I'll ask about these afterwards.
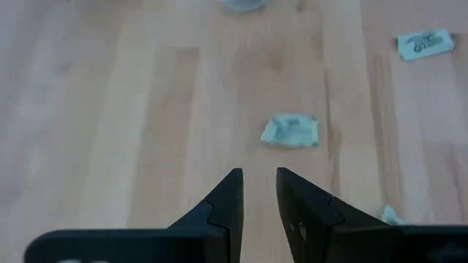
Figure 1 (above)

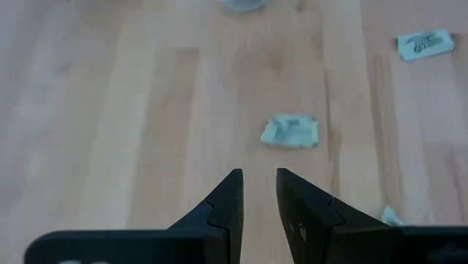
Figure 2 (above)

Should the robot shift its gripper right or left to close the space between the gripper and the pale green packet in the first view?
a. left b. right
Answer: b
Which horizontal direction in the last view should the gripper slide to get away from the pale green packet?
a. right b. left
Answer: b
